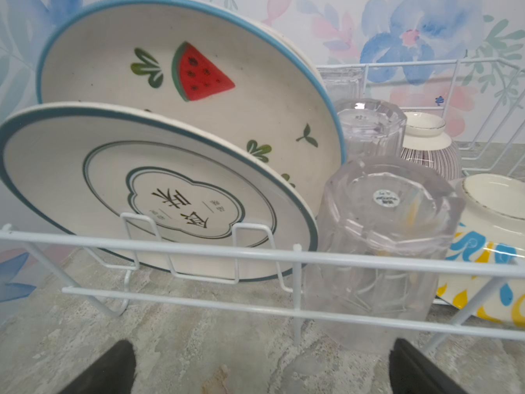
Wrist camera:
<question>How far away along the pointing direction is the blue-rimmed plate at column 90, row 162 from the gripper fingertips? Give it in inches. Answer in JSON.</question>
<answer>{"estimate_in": 2.7}</answer>
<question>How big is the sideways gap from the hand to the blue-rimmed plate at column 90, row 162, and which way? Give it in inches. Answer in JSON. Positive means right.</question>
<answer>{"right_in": -3.4}</answer>
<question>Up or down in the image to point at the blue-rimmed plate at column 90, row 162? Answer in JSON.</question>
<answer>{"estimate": "up"}</answer>
